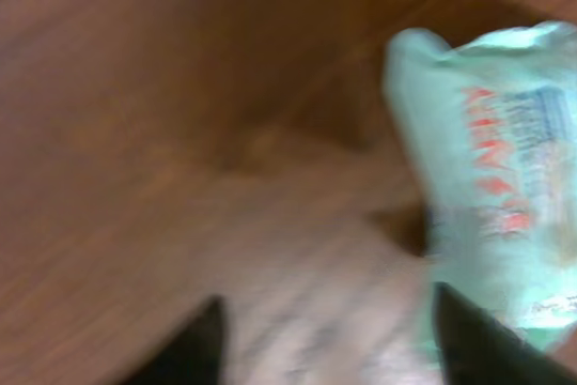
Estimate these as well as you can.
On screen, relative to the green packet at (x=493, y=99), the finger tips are lower.
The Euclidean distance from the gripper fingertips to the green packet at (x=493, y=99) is 8.2 centimetres.
